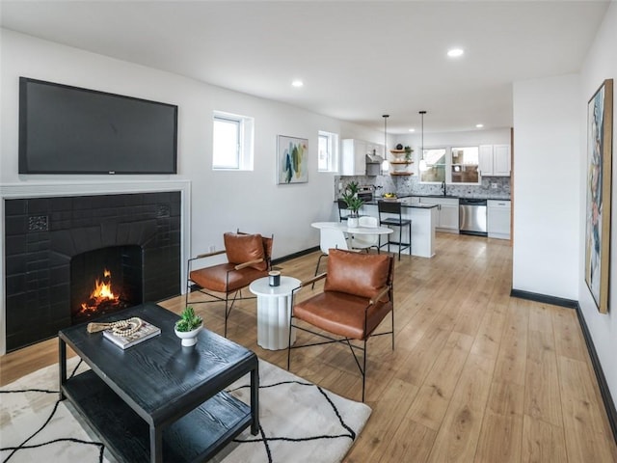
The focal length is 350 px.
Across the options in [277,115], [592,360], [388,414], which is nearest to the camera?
[388,414]

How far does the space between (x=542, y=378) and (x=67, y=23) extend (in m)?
4.37

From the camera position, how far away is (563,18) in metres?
2.53

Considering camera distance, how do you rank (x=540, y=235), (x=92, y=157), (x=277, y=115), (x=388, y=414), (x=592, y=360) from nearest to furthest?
1. (x=388, y=414)
2. (x=592, y=360)
3. (x=92, y=157)
4. (x=540, y=235)
5. (x=277, y=115)

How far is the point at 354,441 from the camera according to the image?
190 cm

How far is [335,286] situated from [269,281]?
22.9 inches

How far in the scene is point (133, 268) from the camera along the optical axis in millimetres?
3854

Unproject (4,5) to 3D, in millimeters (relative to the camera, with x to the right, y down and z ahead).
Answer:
(-2050, -1523, 2350)

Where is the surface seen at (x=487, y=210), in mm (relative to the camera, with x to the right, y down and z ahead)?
(4135, -479, 8062)

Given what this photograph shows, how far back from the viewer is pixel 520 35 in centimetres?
281

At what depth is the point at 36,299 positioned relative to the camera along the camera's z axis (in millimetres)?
2961

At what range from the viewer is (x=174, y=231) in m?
4.03

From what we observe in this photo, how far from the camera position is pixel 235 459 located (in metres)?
1.78

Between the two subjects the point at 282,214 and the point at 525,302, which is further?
the point at 282,214

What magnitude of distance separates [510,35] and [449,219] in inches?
247

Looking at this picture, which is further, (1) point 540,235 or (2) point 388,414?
(1) point 540,235

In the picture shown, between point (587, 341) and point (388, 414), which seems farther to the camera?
point (587, 341)

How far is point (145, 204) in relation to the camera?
12.2ft

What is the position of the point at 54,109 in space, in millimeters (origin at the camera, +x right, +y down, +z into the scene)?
(-2154, -1034, 2957)

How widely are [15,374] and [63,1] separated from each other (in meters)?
2.63

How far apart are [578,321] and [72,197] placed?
16.2ft

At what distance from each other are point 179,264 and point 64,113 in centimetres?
190

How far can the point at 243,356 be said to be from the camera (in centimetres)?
193
